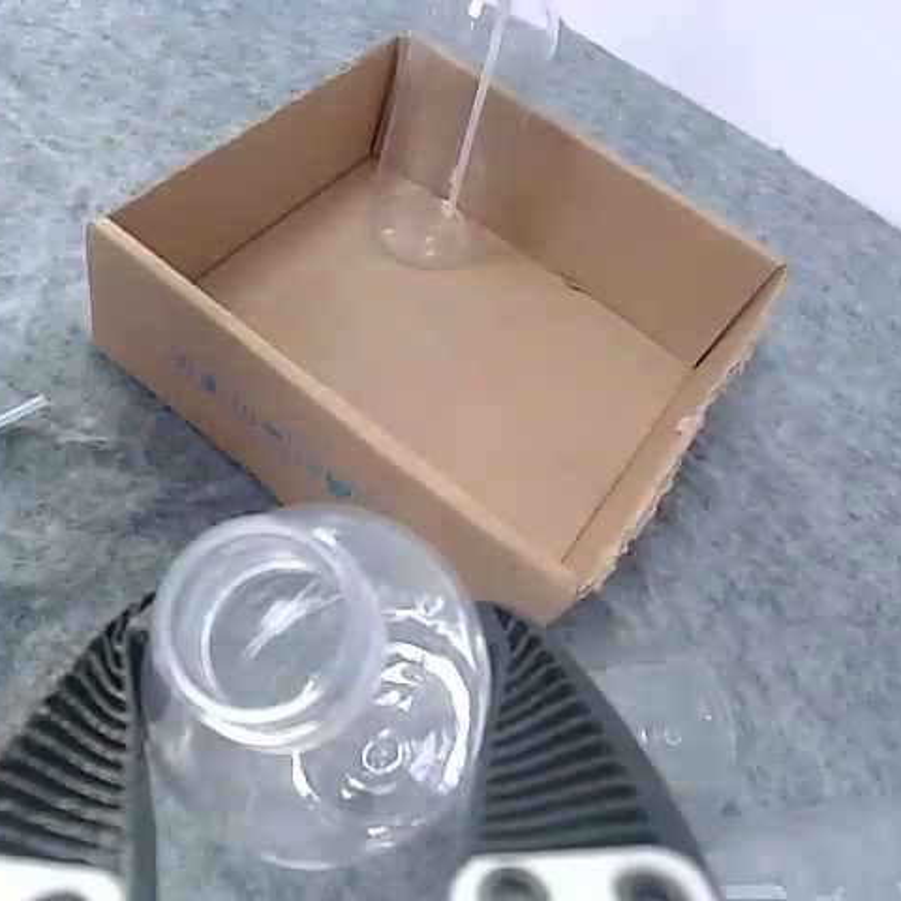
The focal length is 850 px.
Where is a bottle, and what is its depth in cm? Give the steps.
Position in the image: (318, 665)
Edge pixels: (143, 687), (488, 687)
Apparent size = 488 - 143 = 345 px
True size ≈ 4.7 cm
Depth = focal length * true size / apparent size = 850 * 4.7 / 345 = 11.6 cm
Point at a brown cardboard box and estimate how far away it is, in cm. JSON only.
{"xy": [509, 402], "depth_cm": 31.7}
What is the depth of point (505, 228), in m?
0.350
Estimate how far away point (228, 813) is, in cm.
11.7
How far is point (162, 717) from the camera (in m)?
0.115
